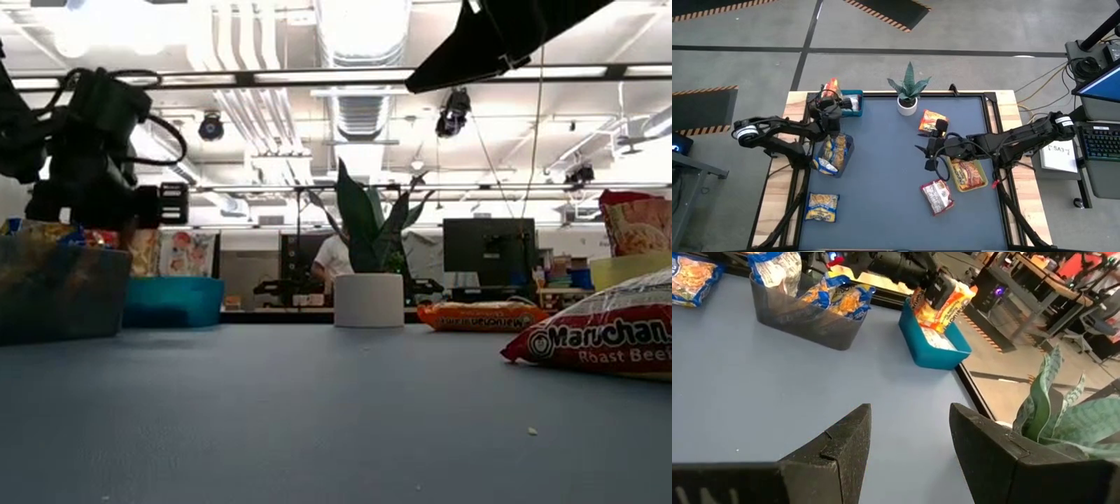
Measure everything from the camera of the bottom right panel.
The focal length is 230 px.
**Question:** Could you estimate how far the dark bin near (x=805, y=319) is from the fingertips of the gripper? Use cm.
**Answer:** Around 34.7 cm, I'd say.

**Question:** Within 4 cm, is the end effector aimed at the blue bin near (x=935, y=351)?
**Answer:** no

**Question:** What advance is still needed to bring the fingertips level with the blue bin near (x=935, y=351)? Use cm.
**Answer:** It's 36.4 cm.

